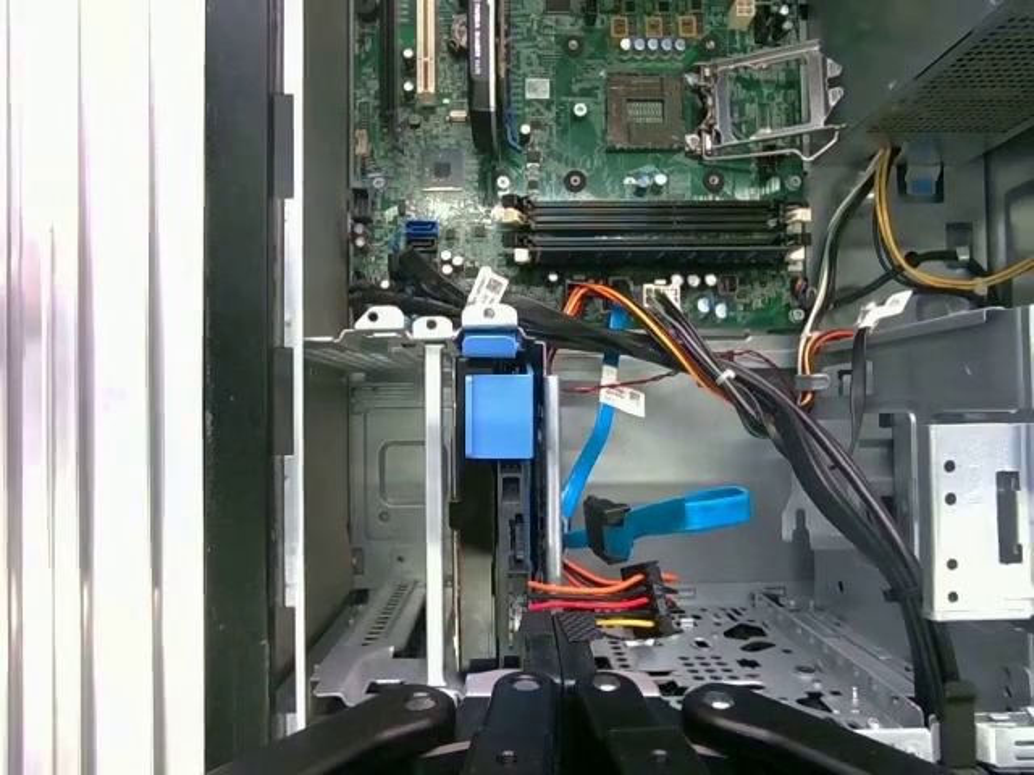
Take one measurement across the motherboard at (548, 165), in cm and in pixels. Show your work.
True span ≈ 24.2 cm
Opposite edges: (354, 165), (805, 165)
Span in pixels = 805 − 354 = 451 px
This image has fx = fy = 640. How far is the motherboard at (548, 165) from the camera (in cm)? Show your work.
Depth = focal length × true span ÷ span in pixels = 640 × 24.2 ÷ 451 = 34.3 cm
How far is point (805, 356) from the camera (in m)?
0.321
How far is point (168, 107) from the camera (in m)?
0.362
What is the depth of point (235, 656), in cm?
18.0
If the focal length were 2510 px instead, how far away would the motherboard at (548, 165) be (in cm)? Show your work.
Depth = focal length × true span ÷ span in pixels = 2510 × 24.2 ÷ 451 = 134.7 cm
